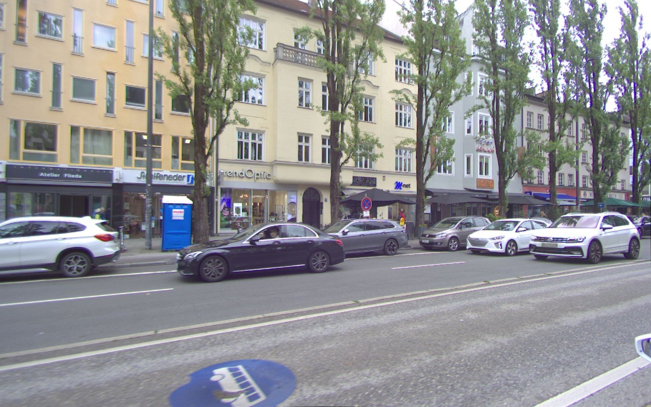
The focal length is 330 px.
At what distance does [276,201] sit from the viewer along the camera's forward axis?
1084 inches

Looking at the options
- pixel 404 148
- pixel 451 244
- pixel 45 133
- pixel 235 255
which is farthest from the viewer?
pixel 404 148

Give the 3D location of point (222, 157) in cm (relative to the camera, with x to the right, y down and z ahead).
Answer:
(-688, -300, 2171)

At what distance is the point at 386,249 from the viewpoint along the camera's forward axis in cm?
1361

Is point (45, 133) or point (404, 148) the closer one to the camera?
point (45, 133)

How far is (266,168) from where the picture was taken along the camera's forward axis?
23.2 metres

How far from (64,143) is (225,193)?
8864mm

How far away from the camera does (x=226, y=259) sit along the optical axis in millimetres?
8274

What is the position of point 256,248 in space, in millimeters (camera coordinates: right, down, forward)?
(-1833, 1055, 8539)

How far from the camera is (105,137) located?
63.4 ft

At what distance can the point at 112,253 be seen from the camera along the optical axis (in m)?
9.65

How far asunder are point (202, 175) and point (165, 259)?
16.6 feet

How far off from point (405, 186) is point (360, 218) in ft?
47.0

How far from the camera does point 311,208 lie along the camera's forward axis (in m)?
28.5

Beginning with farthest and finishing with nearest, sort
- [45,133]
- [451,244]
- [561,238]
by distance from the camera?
[45,133]
[451,244]
[561,238]

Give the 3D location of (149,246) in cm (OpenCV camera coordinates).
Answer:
(-774, 167, 1448)

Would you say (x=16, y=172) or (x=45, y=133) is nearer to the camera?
(x=16, y=172)

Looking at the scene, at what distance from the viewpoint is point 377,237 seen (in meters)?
13.4

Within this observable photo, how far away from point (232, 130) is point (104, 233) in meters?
13.8

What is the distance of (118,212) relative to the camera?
1920 centimetres

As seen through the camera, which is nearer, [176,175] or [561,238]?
[561,238]

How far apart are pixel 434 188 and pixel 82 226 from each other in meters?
25.5

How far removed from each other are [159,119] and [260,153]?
21.2 ft
